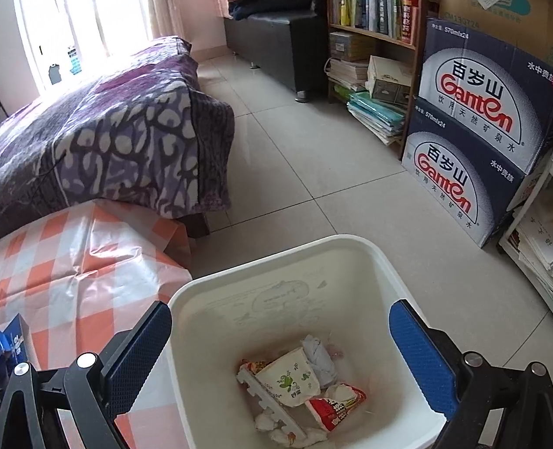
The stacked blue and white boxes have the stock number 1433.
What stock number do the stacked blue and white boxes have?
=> 1433
Based on this photo, what's the distance between the point at column 288, row 377 and the white trash bin at column 238, row 294 in inches? Reply in plain English.
=> It's about 7in.
Compute the depth of the white trash bin at column 238, row 294 in camera coordinates. Give it in inches. Reply in plain English.
=> That's 11in.
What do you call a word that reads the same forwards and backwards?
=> It is called a palindrome, like the word "level".
What is the depth value of the red wrapper at column 336, row 407 in inches? Reply in plain English.
=> That's 13in.
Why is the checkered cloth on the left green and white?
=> It's actually orange and white.
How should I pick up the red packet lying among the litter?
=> Pinch it gently by an edge and lift it straight up so nothing left inside spills.
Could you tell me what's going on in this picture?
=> A gripper's two dark blue fingers are held over a pale bin with some litter in it, in a tiled room with covered furniture, a bookshelf and stacked boxes.
